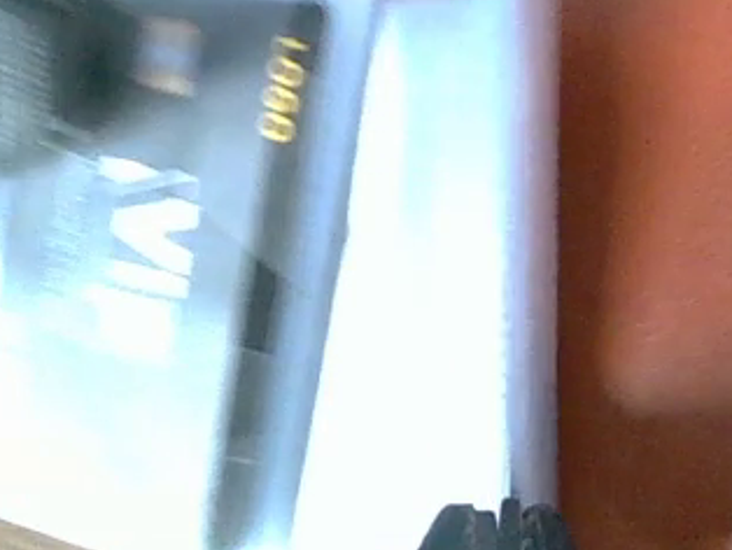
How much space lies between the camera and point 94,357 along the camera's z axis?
146 mm

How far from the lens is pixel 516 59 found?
10.3 cm

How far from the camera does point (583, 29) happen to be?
10.3cm

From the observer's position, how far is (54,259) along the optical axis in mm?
149

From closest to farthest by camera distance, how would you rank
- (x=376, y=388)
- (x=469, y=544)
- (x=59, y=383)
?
(x=469, y=544) → (x=376, y=388) → (x=59, y=383)

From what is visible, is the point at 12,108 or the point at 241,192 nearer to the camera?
the point at 12,108

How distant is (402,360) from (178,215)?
1.63 inches

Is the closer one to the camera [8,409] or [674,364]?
[674,364]

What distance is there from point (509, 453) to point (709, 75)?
4.6 centimetres

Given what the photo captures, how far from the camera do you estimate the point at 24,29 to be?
0.310 feet

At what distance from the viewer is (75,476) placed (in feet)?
0.486

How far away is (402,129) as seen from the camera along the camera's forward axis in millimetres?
124

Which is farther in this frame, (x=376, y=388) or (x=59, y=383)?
(x=59, y=383)

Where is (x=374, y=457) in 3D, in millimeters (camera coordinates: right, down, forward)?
(1, 25, 127)

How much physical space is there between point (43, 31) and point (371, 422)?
64mm

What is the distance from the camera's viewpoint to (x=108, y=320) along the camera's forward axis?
0.145m

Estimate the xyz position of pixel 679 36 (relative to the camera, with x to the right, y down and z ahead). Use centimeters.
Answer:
(3.4, -2.6, 9.4)

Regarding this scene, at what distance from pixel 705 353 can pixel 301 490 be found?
0.066 metres

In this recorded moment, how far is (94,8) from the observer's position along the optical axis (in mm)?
107

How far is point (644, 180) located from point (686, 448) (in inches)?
1.14

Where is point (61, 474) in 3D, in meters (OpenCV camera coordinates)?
(-0.047, 0.031, 0.149)

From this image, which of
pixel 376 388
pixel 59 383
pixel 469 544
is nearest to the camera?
pixel 469 544
